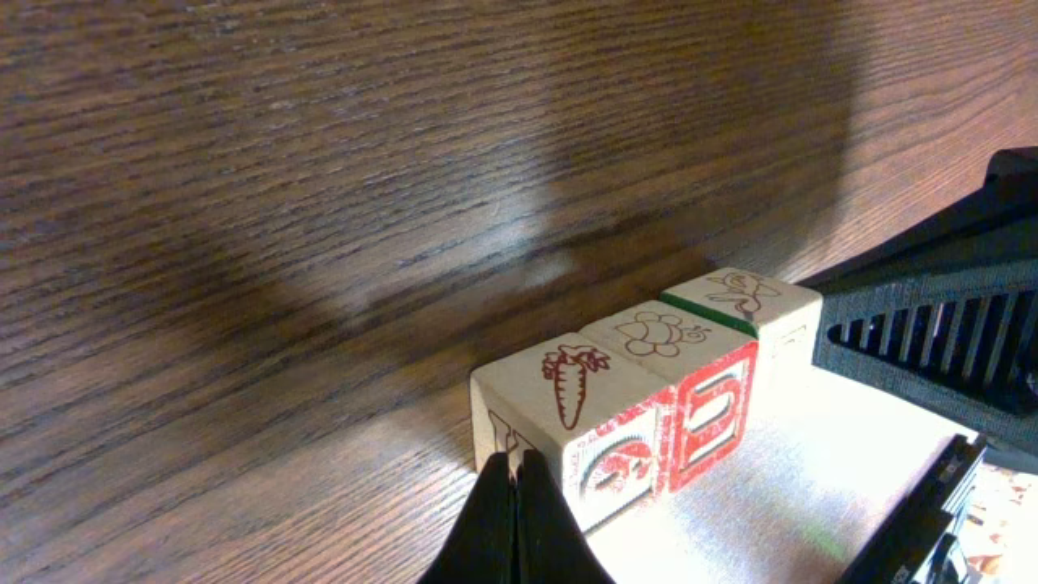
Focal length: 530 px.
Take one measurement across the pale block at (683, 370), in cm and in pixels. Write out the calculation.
True size ≈ 4.2 cm
Opposite edges: (651, 302), (725, 456)
Apparent size = sqrt((725 - 651)^2 + (456 - 302)^2) = 171 px
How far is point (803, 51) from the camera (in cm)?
15.6
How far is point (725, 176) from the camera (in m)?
0.150
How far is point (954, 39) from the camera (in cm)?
21.9
